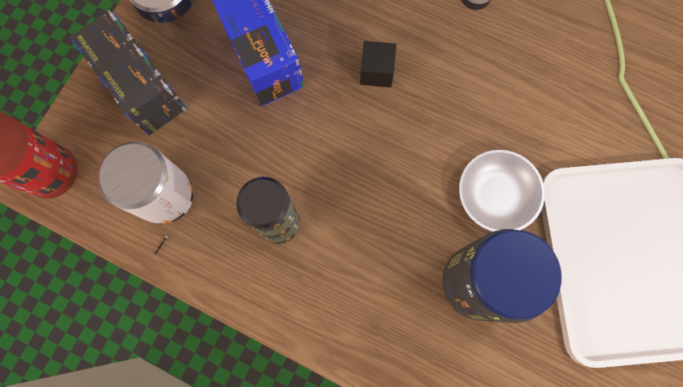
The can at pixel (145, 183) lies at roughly 0.566 meters from the camera.
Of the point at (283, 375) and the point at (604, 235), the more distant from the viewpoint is the point at (283, 375).
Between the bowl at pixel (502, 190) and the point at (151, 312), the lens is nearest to the bowl at pixel (502, 190).
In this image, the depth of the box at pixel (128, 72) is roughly 0.632 meters.
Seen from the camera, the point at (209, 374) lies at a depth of 1.531 meters.
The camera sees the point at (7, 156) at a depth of 0.553 meters.
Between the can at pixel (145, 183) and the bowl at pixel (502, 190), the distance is 0.418 meters.
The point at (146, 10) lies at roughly 0.695 meters from the camera.
